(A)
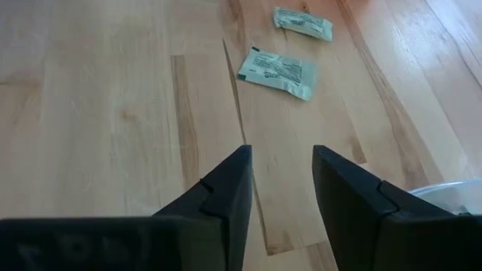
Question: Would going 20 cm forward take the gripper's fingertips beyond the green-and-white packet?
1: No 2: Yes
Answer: 2

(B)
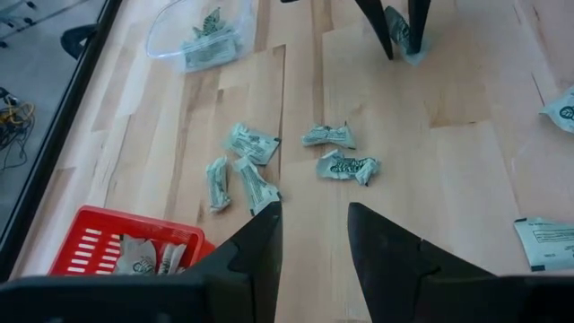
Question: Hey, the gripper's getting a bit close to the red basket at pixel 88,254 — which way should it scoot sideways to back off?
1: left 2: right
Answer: 2

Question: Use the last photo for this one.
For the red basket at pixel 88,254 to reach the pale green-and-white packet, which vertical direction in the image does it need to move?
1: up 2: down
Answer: 1

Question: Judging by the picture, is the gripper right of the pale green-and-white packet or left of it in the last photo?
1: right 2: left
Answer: 1

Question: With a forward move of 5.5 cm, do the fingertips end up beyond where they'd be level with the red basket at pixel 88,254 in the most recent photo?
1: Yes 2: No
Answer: 2

